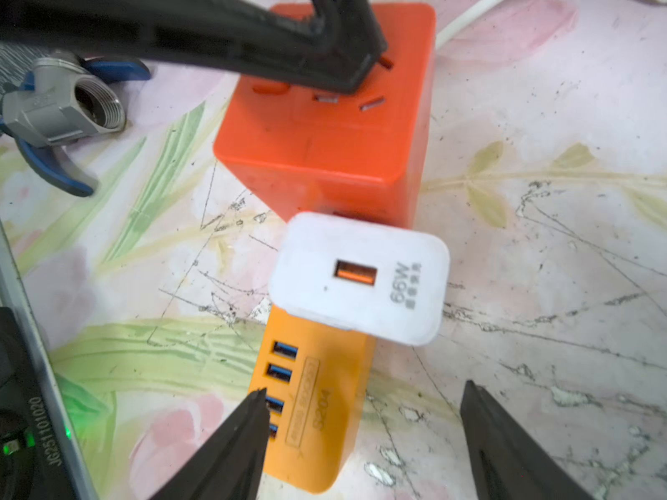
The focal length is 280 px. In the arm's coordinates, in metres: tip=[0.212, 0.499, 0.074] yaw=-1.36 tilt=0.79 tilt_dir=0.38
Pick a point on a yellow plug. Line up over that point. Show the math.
Yellow plug: at (315, 360)
Spot straight below the gripper: (382, 383)
Gap right in the picture ≈ -0.021 m
Gap up in the picture ≈ 0.013 m
Picture right, in the arm's axes = (cos(yaw), sin(yaw)) = (cos(-1.36), sin(-1.36)) = (0.209, -0.978)
Picture up, in the arm's axes = (-sin(yaw), cos(yaw)) = (0.978, 0.209)
Move = gap right × picture right + gap up × picture up = -0.021 × (0.209, -0.978) + 0.013 × (0.978, 0.209) = (0.008, 0.023) m
Goal = tip + move = (0.212, 0.499) + (0.008, 0.023) = (0.220, 0.522) m
Distance to move = √(0.008² + 0.023²) = 0.024 m
Lined up already (within 0.02 m)? 0.024 ≥ 0.02, so no
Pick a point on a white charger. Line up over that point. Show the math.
White charger: at (360, 275)
Spot straight below the gripper: (382, 383)
Gap right in the picture ≈ 0.003 m
Gap up in the picture ≈ 0.037 m
Picture right, in the arm's axes = (cos(yaw), sin(yaw)) = (cos(-1.36), sin(-1.36)) = (0.209, -0.978)
Picture up, in the arm's axes = (-sin(yaw), cos(yaw)) = (0.978, 0.209)
Move = gap right × picture right + gap up × picture up = 0.003 × (0.209, -0.978) + 0.037 × (0.978, 0.209) = (0.037, 0.005) m
Goal = tip + move = (0.212, 0.499) + (0.037, 0.005) = (0.249, 0.504) m
Distance to move = √(0.037² + 0.005²) = 0.037 m
Lined up already (within 0.02 m)? 0.037 ≥ 0.02, so no
